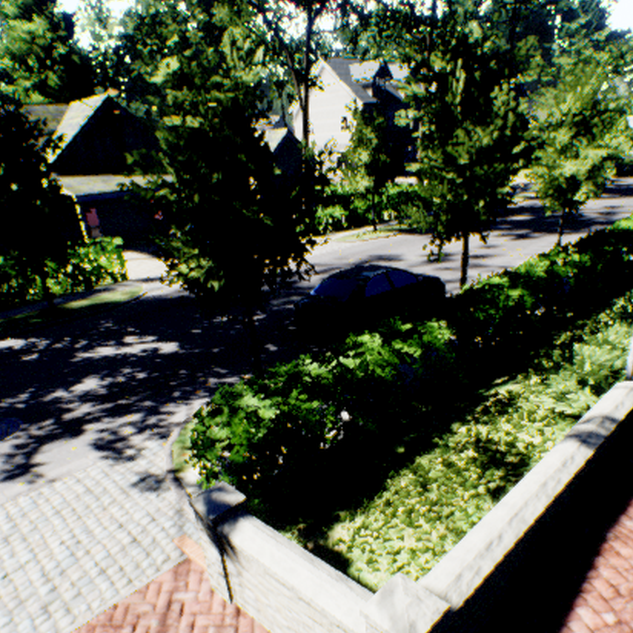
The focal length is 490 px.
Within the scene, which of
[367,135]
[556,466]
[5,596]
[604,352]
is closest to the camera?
[556,466]

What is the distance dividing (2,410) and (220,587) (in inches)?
312

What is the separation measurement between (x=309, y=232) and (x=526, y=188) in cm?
4095

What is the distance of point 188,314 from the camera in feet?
54.0

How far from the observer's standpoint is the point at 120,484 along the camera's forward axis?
7.77 meters

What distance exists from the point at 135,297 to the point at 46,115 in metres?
19.2

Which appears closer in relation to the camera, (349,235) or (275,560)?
(275,560)

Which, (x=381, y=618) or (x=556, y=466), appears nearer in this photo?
(x=381, y=618)

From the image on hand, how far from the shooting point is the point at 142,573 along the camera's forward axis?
19.6 ft

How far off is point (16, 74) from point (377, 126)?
49358 mm

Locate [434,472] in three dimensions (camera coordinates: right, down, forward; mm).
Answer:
(1657, 2208, 6604)

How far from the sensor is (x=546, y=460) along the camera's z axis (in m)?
4.96

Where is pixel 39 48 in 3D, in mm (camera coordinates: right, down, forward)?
(-28877, -27426, 56984)

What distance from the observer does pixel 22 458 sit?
347 inches

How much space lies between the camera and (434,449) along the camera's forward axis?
7.35 m

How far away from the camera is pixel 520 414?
7.45 meters

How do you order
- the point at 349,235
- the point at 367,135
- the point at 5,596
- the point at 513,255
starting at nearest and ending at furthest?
the point at 5,596, the point at 513,255, the point at 367,135, the point at 349,235

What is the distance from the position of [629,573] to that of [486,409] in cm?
389

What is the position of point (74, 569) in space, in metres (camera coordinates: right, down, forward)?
(-3.14, 3.30, 6.10)

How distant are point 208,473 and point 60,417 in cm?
514

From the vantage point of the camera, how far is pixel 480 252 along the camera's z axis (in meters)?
22.2

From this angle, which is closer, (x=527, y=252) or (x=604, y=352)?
(x=604, y=352)

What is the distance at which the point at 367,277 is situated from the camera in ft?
42.2
